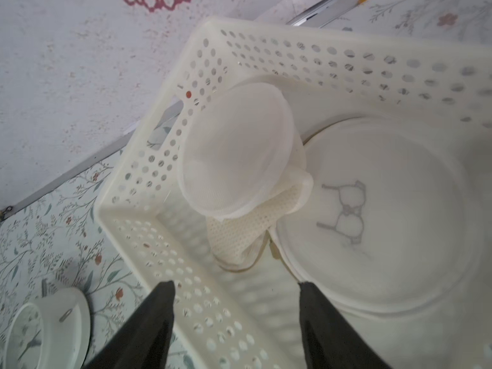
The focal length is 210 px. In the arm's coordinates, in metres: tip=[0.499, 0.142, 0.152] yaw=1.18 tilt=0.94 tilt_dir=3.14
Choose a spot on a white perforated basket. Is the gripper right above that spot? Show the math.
White perforated basket: pixel (143, 237)
Where the gripper would land: (299, 279)
Error right in the image ≈ -0.160 m
Error up in the image ≈ 0.037 m
Image right, in the arm's axes = (cos(yaw), sin(yaw)) = (cos(1.18), sin(1.18)) = (0.381, 0.925)
Image up, in the arm's axes = (-sin(yaw), cos(yaw)) = (-0.925, 0.381)
Move = error right · image right + error up · image up = -0.160 · (0.381, 0.925) + 0.037 · (-0.925, 0.381) = (-0.095, -0.134) m
Goal = tip + move = (0.499, 0.142) + (-0.095, -0.134) = (0.404, 0.008) m
Length of the move = √((-0.095)² + (-0.134)²) = 0.164 m
Lined up (within 0.02 m)? 0.164 ≥ 0.02, so no
